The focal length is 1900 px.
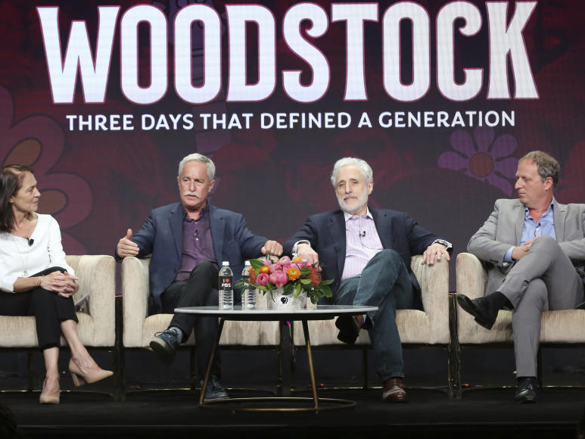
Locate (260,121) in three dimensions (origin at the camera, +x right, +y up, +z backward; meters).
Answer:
(-0.19, 0.58, -11.28)

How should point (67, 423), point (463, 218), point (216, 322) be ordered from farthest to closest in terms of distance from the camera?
point (463, 218)
point (216, 322)
point (67, 423)

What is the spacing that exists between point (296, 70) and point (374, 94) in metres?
0.49

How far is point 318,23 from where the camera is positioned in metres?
11.3

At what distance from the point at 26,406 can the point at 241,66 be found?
3857mm

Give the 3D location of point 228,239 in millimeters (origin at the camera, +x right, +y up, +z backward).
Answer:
(-320, -100, -9475)

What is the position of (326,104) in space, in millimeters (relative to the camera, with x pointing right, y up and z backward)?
(202, 682, -11311)

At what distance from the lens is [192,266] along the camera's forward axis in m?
9.34

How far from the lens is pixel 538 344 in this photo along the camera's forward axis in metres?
8.21

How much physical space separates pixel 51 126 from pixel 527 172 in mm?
3291

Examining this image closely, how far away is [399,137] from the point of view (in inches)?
443

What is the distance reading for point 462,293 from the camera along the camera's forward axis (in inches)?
340

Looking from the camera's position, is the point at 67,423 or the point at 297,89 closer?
the point at 67,423

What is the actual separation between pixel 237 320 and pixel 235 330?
0.94 feet

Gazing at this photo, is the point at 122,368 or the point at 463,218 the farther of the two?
the point at 463,218

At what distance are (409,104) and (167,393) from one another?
9.58 feet

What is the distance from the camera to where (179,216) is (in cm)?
949

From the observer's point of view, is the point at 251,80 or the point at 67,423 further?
the point at 251,80

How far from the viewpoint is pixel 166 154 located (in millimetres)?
11297

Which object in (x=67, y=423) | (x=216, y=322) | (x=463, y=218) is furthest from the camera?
(x=463, y=218)

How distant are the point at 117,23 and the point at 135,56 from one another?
219mm

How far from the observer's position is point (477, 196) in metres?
11.2

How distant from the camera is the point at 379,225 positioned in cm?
936
